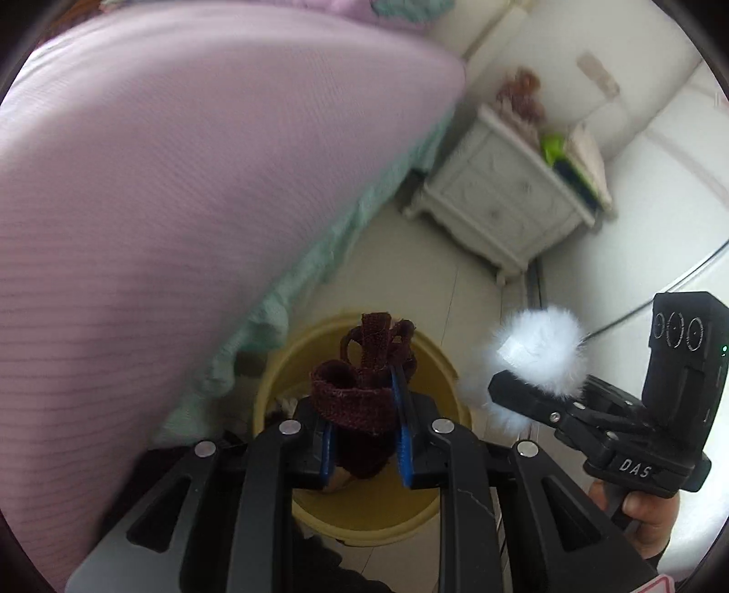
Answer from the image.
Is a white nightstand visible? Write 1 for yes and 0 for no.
1
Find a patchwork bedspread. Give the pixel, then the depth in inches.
There isn't a patchwork bedspread in this view.
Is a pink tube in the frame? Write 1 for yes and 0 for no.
0
